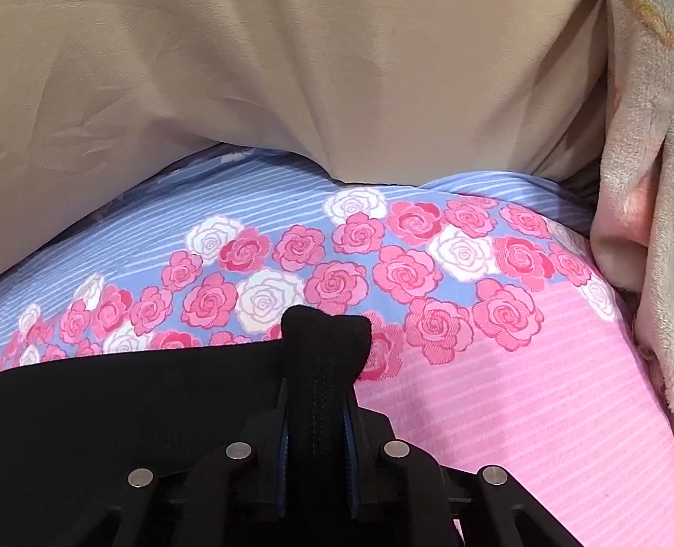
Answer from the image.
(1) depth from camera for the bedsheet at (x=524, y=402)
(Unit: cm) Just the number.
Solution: 11.3
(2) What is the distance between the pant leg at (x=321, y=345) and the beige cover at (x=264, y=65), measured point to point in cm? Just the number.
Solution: 14.8
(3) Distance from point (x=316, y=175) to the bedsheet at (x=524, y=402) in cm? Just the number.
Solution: 19.5
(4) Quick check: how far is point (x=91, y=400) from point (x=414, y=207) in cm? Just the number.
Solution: 21.5
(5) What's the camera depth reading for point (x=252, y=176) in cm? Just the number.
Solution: 23.5
